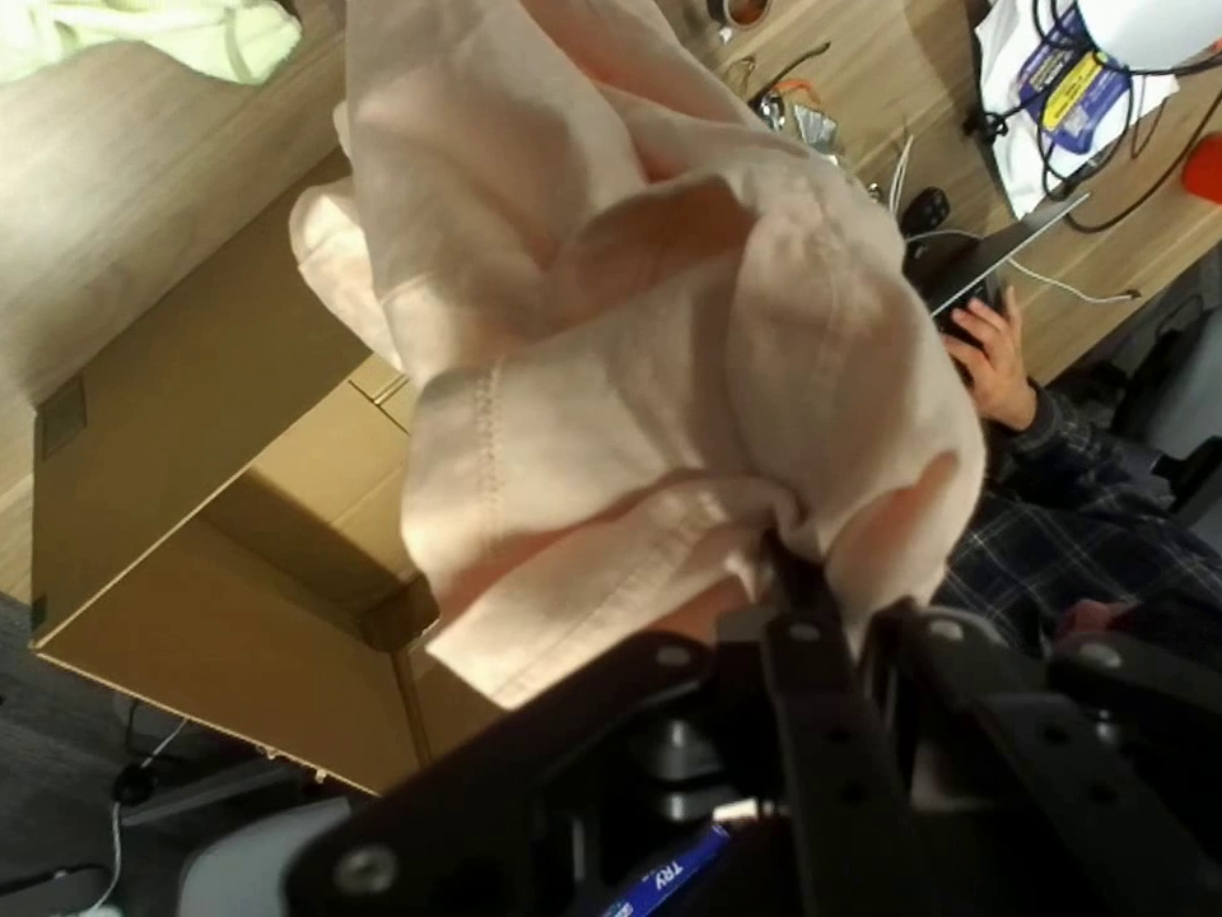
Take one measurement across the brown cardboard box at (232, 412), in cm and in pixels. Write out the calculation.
Physical span: about 34.5 cm
Opposite edges: (232, 238), (232, 732)
Span in the image = 732 - 238 = 494 px
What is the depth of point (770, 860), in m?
0.09
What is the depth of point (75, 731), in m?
1.69
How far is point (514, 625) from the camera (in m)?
0.16
